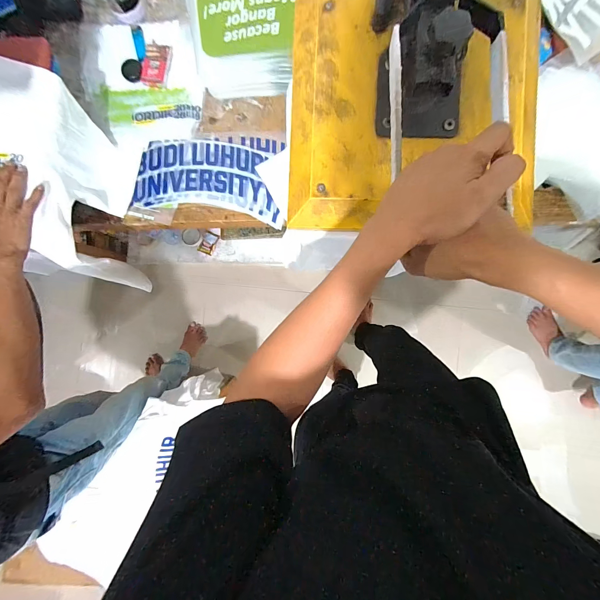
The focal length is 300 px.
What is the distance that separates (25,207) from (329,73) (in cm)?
56.3

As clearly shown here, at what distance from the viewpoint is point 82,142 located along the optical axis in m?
0.589

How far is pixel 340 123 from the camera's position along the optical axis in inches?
17.59

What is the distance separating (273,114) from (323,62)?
22.6 centimetres

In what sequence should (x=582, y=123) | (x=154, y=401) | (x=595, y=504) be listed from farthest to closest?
(x=595, y=504), (x=154, y=401), (x=582, y=123)

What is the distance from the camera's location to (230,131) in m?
0.657

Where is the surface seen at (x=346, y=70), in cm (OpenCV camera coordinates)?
(7.0, -34.6, 44.6)

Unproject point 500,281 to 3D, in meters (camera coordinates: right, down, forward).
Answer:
(0.189, -0.018, 0.278)

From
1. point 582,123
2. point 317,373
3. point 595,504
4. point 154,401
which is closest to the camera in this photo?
point 317,373

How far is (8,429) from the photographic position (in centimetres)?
43.1

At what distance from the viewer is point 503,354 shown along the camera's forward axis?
4.429ft

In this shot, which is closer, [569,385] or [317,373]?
[317,373]

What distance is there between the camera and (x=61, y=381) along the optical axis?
1.505m

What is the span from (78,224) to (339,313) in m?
1.292

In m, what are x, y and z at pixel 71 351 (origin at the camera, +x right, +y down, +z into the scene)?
(-1.183, 0.267, 1.527)

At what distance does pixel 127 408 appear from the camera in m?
0.848

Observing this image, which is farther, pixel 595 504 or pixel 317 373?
pixel 595 504

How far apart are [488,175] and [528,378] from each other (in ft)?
4.953

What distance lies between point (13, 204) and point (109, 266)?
0.211 metres

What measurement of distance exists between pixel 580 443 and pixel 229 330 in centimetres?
164.7

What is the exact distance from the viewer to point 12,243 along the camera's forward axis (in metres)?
0.496

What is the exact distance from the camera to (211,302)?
4.680ft
